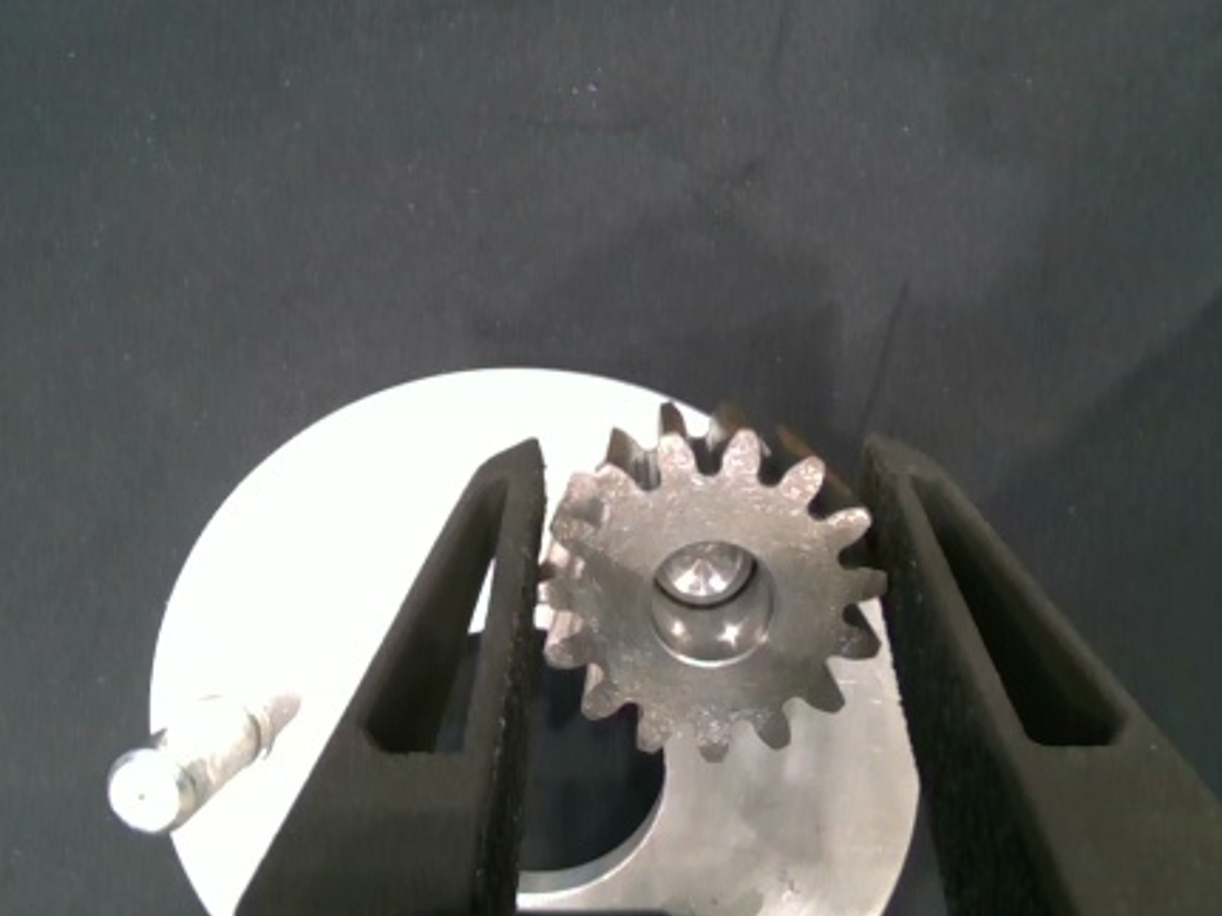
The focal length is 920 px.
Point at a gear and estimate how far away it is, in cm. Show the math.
Location: (698, 591)
Endpoints: (697, 746), (729, 410)
Span in the image = √((729 - 697)² + (746 - 410)²) = 338 px
Physical span ≈ 4.1 cm
Distance = focal length · physical span / span in the image = 920 · 4.1 / 338 = 11.2 cm
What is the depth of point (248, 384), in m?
0.162
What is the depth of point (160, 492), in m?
0.167
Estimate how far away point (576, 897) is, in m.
0.166
